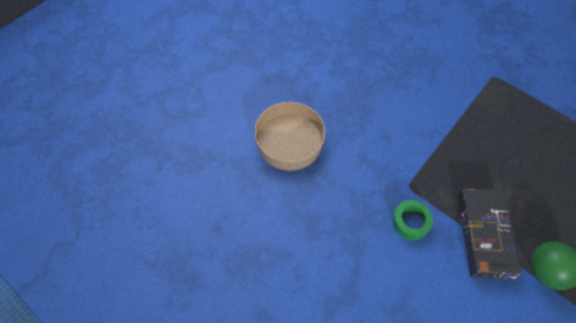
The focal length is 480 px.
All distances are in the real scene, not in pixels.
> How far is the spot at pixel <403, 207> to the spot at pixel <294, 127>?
197 mm.
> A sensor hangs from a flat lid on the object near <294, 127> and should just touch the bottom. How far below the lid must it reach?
29 mm.
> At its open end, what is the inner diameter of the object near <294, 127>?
99 mm.
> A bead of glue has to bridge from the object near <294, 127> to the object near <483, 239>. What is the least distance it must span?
198 mm.
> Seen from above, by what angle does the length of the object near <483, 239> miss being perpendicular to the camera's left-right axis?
1°.
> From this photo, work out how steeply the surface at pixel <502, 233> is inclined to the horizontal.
0°.
